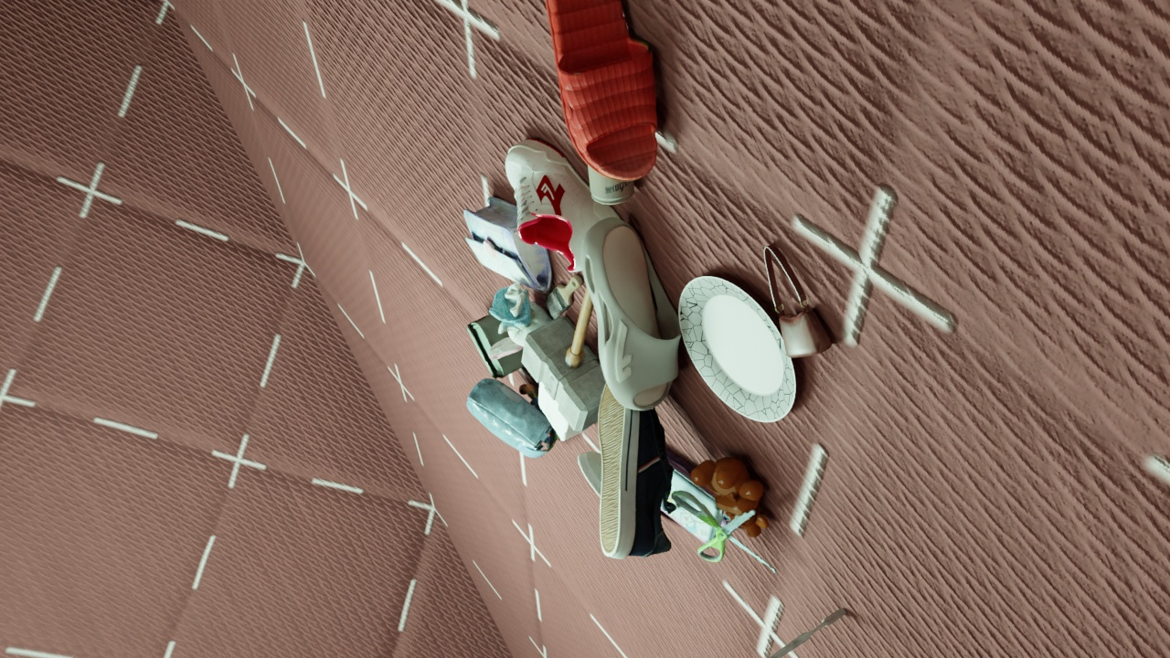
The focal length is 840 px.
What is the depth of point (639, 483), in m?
1.11
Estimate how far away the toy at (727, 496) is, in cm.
110.9
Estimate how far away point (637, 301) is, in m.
1.02
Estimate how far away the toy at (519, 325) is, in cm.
138.4
